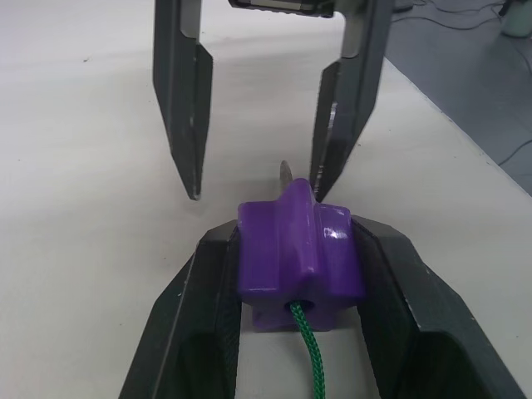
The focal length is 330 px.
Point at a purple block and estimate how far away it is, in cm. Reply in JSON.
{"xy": [299, 258], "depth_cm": 7.2}
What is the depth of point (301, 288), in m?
0.073
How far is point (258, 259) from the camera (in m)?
0.080
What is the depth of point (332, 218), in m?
0.088
